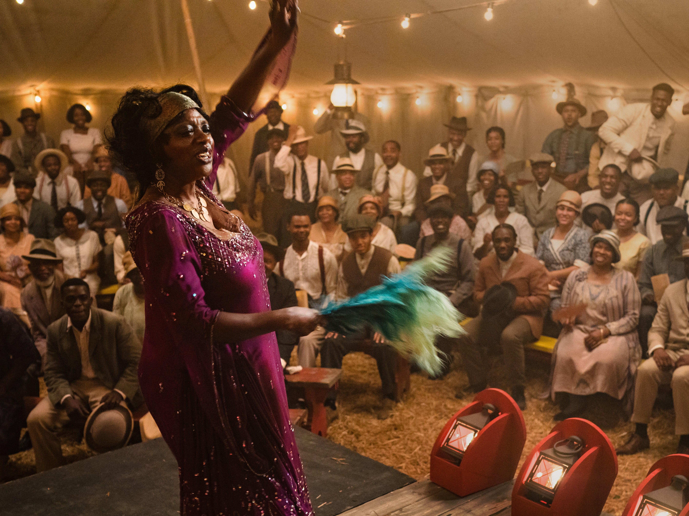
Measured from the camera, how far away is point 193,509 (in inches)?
67.6

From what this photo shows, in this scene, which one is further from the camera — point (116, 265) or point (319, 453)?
point (116, 265)

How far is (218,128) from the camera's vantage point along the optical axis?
6.32ft

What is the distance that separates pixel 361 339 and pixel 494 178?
189 centimetres

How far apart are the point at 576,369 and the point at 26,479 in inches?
156

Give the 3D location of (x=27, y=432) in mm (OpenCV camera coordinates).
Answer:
(-2559, 1407, 4941)

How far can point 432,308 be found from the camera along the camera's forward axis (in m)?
1.69

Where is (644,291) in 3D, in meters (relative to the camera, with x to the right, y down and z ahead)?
(2.29, 0.26, 4.67)

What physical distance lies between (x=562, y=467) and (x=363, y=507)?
3.17 ft

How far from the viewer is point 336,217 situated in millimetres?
6160

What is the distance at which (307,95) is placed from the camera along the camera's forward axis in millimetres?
6223

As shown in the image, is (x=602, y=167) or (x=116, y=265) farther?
(x=116, y=265)

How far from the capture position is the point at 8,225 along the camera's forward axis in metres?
5.69

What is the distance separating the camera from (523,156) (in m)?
5.39

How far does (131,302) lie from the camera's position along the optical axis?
5.40 meters

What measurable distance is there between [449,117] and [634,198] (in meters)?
1.81

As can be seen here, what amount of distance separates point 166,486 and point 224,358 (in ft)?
6.42

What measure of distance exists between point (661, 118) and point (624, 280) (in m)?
1.26

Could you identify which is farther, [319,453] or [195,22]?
[195,22]

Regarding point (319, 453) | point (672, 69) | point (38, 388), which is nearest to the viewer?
point (319, 453)

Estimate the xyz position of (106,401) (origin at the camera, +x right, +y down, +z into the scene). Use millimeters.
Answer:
(-1846, 1111, 4734)

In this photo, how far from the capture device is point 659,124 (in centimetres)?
466

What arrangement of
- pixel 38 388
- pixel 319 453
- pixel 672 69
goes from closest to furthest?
pixel 319 453, pixel 672 69, pixel 38 388
